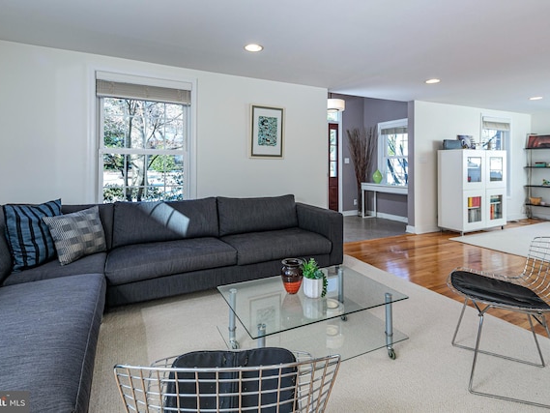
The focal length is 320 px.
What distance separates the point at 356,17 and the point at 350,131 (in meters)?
5.14

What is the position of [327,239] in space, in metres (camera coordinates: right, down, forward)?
(0.51, 0.32, 3.18)

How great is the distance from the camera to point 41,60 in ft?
9.63

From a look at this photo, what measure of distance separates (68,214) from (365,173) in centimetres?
619

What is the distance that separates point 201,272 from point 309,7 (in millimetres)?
2128

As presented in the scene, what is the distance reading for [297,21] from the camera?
242 cm

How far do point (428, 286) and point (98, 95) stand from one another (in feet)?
12.1

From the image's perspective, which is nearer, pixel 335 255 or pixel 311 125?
pixel 335 255

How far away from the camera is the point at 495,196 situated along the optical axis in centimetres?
566

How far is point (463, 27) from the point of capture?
254 centimetres

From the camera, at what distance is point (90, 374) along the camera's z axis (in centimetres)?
122

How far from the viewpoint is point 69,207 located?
8.92 feet

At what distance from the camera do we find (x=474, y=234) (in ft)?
17.6

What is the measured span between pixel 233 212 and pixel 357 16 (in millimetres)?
2002

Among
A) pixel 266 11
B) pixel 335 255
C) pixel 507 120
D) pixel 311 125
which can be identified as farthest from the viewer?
pixel 507 120

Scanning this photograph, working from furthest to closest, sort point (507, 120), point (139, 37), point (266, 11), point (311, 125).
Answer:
point (507, 120) > point (311, 125) > point (139, 37) > point (266, 11)

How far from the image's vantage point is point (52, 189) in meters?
3.03

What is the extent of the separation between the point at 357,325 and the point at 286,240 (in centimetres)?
104

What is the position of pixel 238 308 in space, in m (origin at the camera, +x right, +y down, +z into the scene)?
(-0.22, 0.59, 1.88)

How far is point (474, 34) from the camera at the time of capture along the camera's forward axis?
8.74 feet

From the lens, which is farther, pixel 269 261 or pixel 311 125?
pixel 311 125

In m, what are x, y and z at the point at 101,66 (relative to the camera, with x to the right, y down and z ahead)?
(-1.70, -1.37, 3.13)
